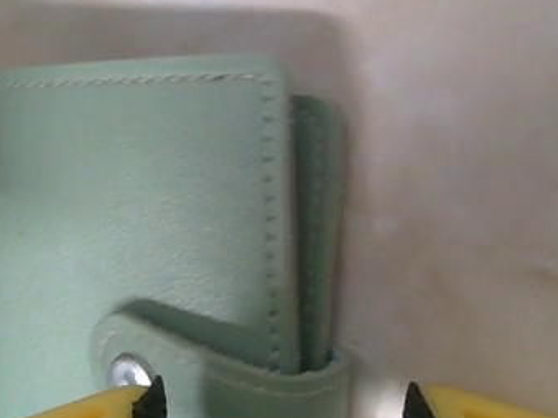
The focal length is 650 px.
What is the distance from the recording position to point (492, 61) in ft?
0.292

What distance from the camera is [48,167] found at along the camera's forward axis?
4.53 inches

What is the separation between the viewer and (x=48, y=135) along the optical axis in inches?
4.48

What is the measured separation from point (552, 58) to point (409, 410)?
52 mm

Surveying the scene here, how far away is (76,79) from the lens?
0.109m

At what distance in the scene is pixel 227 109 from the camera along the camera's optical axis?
0.317 ft

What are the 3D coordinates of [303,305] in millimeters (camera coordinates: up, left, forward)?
(-15, -4, 104)

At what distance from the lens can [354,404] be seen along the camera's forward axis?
0.364 feet

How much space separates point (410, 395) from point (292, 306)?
2.1cm

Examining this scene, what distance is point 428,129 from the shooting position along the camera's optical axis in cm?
9.6

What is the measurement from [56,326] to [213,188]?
0.045m

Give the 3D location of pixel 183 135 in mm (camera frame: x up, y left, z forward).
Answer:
(11, 15, 101)

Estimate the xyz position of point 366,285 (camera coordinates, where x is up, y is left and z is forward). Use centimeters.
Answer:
(-1.2, -1.4, 10.6)

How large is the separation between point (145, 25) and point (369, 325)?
0.067 m

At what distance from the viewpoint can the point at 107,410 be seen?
0.082 m

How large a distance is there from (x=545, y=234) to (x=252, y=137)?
0.144 ft

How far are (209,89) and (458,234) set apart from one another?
43mm

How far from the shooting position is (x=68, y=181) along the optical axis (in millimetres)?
113

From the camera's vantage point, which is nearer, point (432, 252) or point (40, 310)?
point (432, 252)

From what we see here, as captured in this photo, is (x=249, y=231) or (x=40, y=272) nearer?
(x=249, y=231)
